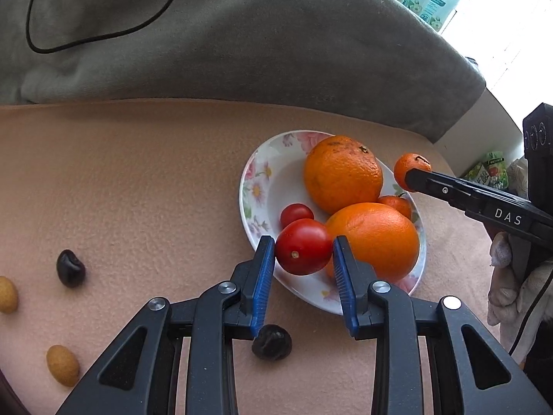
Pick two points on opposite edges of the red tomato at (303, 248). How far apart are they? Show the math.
Physical size ~ 2.9 cm
Endpoints: (289, 224), (317, 271)
Size in the image = sqrt((317 - 289)**2 + (271 - 224)**2) = 55 px
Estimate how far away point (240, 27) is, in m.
0.167
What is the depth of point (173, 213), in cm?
15.9
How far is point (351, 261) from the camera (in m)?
0.098
